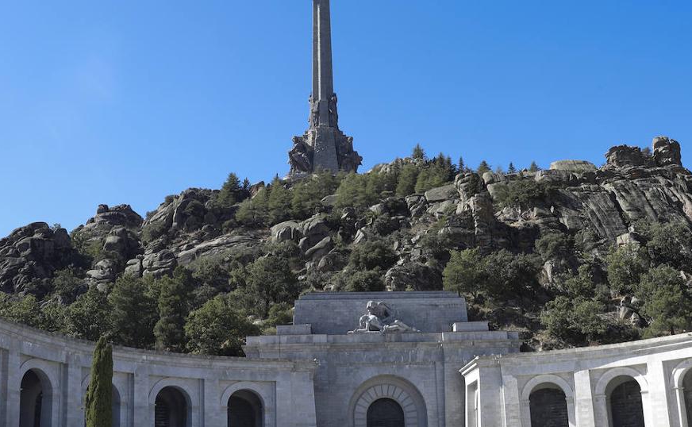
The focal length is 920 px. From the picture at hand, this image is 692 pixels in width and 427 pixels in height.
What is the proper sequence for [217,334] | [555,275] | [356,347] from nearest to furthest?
1. [356,347]
2. [217,334]
3. [555,275]

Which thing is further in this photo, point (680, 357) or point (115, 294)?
point (115, 294)

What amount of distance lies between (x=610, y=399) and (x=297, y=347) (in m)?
16.1

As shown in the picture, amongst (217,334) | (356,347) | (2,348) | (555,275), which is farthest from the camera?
(555,275)

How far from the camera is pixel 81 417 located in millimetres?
39136

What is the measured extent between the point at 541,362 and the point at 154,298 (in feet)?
116

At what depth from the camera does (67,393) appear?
127ft

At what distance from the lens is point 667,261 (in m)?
74.6

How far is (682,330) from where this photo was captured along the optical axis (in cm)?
5904

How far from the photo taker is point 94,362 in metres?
32.5

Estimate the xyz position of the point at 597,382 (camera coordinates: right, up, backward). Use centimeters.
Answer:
(1175, -789, -4304)

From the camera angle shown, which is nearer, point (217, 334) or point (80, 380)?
point (80, 380)

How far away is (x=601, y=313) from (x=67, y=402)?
1565 inches

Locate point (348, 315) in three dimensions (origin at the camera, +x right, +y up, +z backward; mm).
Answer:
(163, -5646, -51338)

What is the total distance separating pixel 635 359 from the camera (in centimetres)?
4208

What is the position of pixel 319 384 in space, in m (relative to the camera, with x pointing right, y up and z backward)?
(-1.37, -8.89, -48.35)

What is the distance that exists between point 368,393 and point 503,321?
21145 mm

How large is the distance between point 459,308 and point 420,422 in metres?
7.17

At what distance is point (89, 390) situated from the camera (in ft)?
105

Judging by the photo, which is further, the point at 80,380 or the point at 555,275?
the point at 555,275

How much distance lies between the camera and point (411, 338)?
4940 cm

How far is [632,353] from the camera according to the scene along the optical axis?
4214 cm

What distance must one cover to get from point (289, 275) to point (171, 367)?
1312 inches
